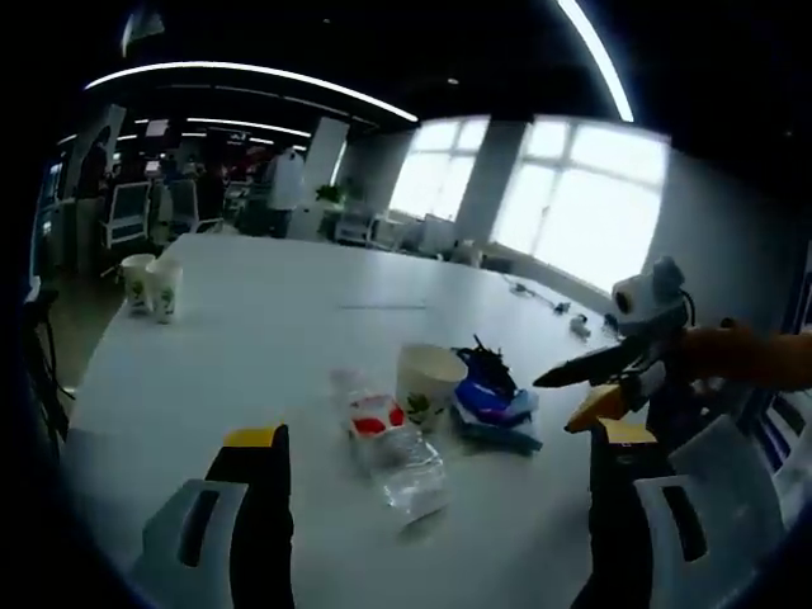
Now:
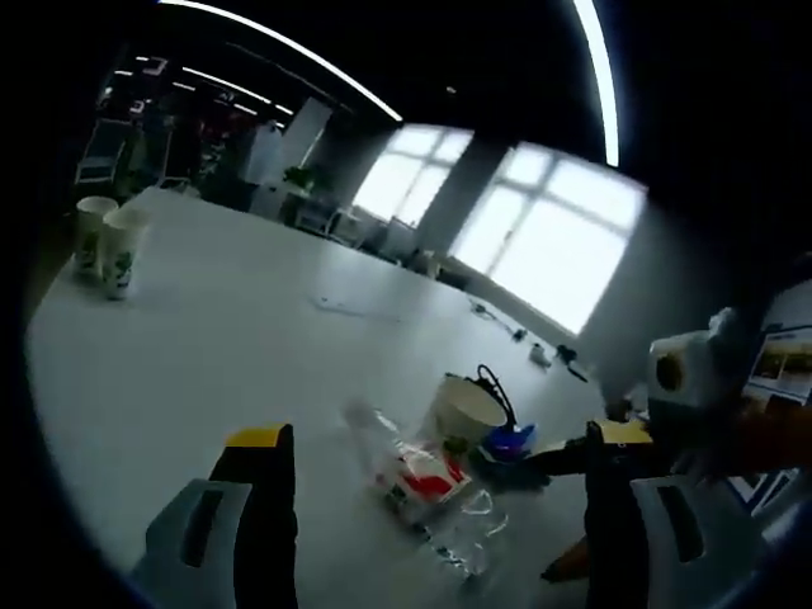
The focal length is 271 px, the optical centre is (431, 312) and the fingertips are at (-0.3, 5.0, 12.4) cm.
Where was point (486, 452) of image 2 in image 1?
[469, 414]
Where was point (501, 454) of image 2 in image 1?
[486, 417]
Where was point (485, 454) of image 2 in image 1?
[465, 416]
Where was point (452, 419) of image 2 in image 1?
[409, 378]
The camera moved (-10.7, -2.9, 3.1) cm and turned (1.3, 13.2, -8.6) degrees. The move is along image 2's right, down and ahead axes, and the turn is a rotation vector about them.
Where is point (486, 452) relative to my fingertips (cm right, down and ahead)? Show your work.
In image 1: (469, 414)
Lens distortion: large, but it mostly cancels out here
Corrected for the turn = (469, 414) rotated by (-1.3, -13.2, 8.6) degrees = (390, 421)
Disparity in x = 390 - 486 = -96 px
Pixels from centre = 390 - 431 = -41 px
Depth = (focal length * move right - pixels from centre * move ahead) / disparity = (271 * (-10.7) - (-41) * 3.1) / (-96) = (-2899.7 - (-127.1)) / (-96) = -2772.6 / (-96) = 28.9 cm
Right of the camera ~ 6.7 cm
Down from the camera ~ 16.8 cm
Offset = (right, down, depth) - fingertips = (6.7, 16.8, 28.9) - (-0.3, 5.0, 12.4) = (7.0, 11.8, 16.5) cm
Would the fingertips close on that exact spot? no
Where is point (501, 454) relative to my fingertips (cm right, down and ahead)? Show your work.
In image 1: (486, 417)
Lens distortion: too large to triangulate
Depth by eye ~ 28.0 cm
Right of the camera ~ 8.3 cm
Down from the camera ~ 16.8 cm
Offset = (right, down, depth) - fingertips = (8.3, 16.8, 28.0) - (-0.3, 5.0, 12.4) = (8.6, 11.8, 15.6) cm
Would the fingertips close on that exact spot? no
